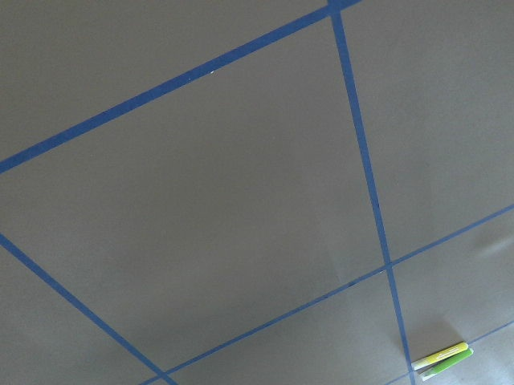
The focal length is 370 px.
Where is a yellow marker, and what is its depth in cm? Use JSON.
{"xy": [452, 350], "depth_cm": 80.3}
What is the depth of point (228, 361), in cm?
61.7
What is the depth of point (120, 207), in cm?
40.4
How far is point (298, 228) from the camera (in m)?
0.491
